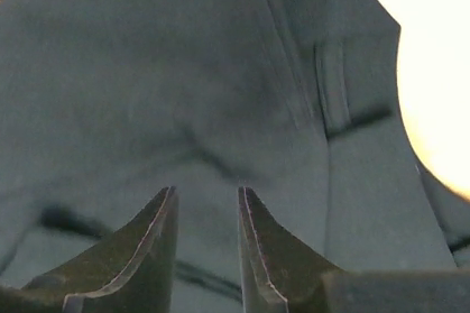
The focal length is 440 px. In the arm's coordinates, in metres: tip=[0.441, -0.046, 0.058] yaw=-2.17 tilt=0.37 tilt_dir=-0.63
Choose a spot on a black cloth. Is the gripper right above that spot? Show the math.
Black cloth: at (204, 47)
Going straight down, the gripper lands at: (208, 134)
Offset right in the picture: about 0.000 m
Offset up in the picture: about 0.039 m
Picture right, in the arm's axes = (cos(yaw), sin(yaw)) = (cos(-2.17), sin(-2.17)) = (-0.564, -0.826)
Picture up, in the arm's axes = (-sin(yaw), cos(yaw)) = (0.826, -0.564)
Move = offset right * picture right + offset up * picture up = 0.000 * (-0.564, -0.826) + 0.039 * (0.826, -0.564) = (0.032, -0.022) m
Target = tip + move = (0.441, -0.046) + (0.032, -0.022) = (0.473, -0.068) m
Length of the move = sqrt(0.032^2 + (-0.022)^2) = 0.039 m
Lined up (within 0.02 m)? 0.039 >= 0.02, so no
